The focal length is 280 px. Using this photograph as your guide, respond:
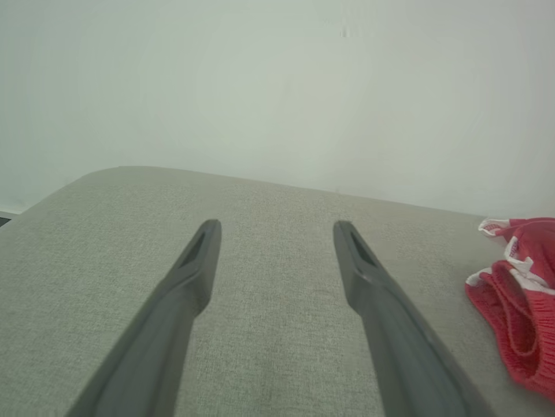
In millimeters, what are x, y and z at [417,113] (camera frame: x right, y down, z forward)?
(290, -196, 596)

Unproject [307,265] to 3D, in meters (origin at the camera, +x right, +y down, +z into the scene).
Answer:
(0.031, 0.058, 0.287)

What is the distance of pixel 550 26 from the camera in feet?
1.687

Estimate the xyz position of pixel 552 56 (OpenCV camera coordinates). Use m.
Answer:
(0.530, -0.293, 0.536)

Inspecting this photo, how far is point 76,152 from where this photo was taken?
65.4cm

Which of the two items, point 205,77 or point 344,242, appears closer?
point 344,242

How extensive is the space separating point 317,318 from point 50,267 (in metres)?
0.250

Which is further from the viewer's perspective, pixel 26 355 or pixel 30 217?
pixel 30 217

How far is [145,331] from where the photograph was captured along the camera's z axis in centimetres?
6.3

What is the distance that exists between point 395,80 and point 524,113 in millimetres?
286

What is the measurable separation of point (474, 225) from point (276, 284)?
0.354 m

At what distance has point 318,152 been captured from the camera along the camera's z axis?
2.102ft

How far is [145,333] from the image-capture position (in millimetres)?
63

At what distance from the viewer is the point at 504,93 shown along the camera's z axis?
0.572m

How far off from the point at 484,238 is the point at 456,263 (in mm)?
107

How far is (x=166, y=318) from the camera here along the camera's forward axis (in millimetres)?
68

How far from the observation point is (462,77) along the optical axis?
56.2cm

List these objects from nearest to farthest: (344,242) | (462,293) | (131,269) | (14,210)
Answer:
(344,242), (131,269), (462,293), (14,210)

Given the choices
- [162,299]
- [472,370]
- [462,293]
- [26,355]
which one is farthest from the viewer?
[462,293]

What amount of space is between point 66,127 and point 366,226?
0.690 metres

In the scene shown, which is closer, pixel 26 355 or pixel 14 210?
pixel 26 355

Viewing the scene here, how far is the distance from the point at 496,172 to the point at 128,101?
0.838 metres

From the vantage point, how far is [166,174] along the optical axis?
461 millimetres
